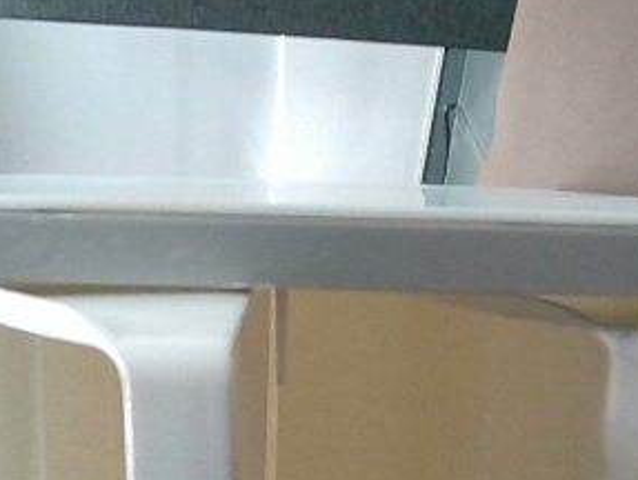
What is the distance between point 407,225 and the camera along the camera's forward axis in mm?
125

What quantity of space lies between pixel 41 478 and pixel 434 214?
169 mm

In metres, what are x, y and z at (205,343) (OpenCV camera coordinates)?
(-0.013, 0.012, 0.101)

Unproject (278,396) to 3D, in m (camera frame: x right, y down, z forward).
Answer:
(-0.014, 0.053, 0.288)

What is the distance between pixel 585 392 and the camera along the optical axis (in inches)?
5.80

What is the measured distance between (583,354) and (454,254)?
0.038 metres

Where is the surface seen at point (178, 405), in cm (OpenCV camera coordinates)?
(-1.6, 1.9, 9.9)

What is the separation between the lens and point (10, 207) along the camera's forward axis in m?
0.123

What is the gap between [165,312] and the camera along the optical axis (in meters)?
0.114

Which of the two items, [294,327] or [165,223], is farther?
[294,327]

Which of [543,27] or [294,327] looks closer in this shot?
[294,327]

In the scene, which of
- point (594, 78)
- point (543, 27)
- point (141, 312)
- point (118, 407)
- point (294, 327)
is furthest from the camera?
point (543, 27)

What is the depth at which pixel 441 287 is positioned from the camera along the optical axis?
0.417 ft

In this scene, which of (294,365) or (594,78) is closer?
(294,365)

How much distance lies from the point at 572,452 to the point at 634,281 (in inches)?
1.58

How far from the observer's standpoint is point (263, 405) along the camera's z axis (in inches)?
11.18

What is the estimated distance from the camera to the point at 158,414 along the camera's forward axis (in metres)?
0.099

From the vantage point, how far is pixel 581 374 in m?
0.149

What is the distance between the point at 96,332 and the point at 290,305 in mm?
179

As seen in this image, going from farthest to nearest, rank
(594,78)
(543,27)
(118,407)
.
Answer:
(543,27) → (594,78) → (118,407)

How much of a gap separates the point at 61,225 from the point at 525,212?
0.068 meters

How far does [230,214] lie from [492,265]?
0.039m

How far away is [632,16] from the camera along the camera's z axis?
1.287ft
